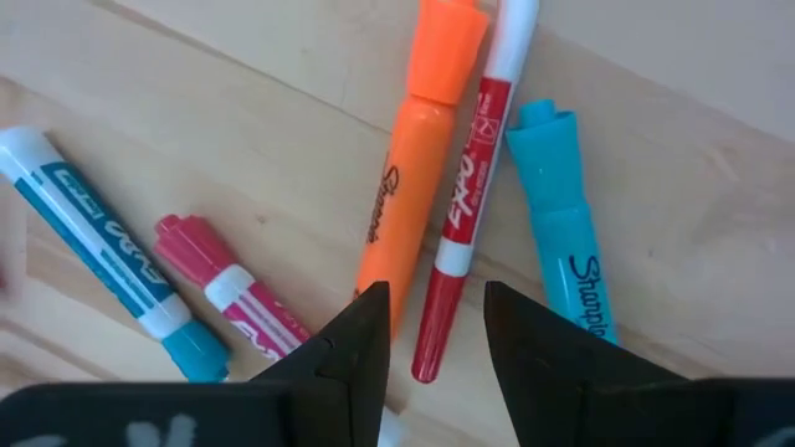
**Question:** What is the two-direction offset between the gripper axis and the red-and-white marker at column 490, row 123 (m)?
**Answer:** 0.014 m to the right; 0.043 m up

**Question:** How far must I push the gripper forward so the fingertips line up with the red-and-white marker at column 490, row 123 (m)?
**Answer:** 0.016 m

